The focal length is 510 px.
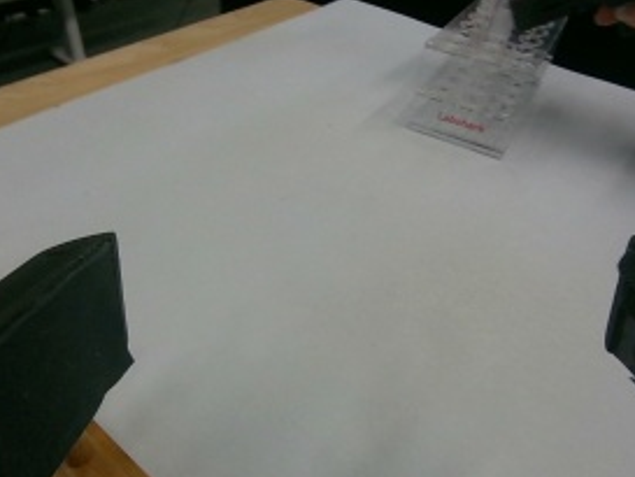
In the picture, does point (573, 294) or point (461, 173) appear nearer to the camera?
point (573, 294)

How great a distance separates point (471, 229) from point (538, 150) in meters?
0.130

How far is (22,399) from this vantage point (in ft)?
0.208

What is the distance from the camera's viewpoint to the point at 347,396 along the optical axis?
231mm

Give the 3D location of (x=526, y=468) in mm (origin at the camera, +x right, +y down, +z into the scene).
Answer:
(88, 97, 212)

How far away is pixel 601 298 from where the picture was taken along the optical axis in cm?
28.9

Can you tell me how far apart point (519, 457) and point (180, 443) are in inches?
5.66

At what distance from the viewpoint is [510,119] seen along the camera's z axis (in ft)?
1.261

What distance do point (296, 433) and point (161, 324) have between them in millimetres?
87

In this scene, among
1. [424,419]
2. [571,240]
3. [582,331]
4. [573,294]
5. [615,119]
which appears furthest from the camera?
[615,119]

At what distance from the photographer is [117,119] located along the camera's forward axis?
0.385 metres

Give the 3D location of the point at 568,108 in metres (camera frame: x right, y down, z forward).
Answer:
(0.233, -0.121, 0.465)

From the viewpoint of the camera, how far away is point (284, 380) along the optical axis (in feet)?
0.770

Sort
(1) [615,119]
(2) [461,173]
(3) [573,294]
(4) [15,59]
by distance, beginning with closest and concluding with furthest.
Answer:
(3) [573,294], (2) [461,173], (1) [615,119], (4) [15,59]

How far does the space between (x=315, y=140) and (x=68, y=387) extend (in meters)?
0.331

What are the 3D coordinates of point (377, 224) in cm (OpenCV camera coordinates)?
(3.8, -0.9, 32.2)

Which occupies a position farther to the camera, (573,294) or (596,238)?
(596,238)

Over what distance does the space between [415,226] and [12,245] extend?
0.237 metres

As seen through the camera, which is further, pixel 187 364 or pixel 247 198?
pixel 247 198

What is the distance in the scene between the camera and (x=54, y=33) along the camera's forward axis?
190.0 centimetres

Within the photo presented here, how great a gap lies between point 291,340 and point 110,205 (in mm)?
148

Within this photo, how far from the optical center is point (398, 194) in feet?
1.141

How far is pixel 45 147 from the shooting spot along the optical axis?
0.351 meters
